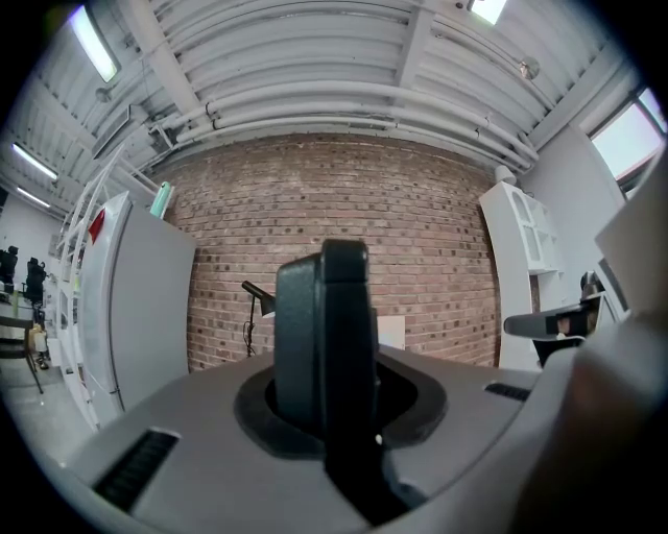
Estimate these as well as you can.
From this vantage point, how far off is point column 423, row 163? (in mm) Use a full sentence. In this image, the depth of point column 423, row 163 is roughly 1080 mm.
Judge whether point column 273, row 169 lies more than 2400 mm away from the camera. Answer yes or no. no
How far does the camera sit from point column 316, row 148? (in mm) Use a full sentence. The camera sees point column 316, row 148 at a depth of 1058 mm.
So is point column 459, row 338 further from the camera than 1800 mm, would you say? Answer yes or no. no
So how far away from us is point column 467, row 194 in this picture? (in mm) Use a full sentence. The distance from the camera to point column 467, row 194 comes out to 1041 mm.
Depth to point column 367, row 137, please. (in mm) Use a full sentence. From the look of it, point column 367, row 137 is 1117 mm from the camera.
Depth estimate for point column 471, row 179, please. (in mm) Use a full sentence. The estimated depth of point column 471, row 179 from the camera is 1088 mm.
